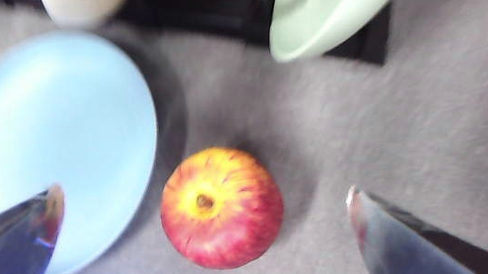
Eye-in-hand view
Give the sideways direction in the photo in which the blue plate at column 60, row 113 must be moved to align with the gripper.
right

How do I get the apple at column 221, row 200 to the location of the blue plate at column 60, row 113? Answer in camera directions: left/right, up/down, forward/back. (Unit: inches) Count left and up and forward as positive.
(+5.3, +2.0, +5.1)

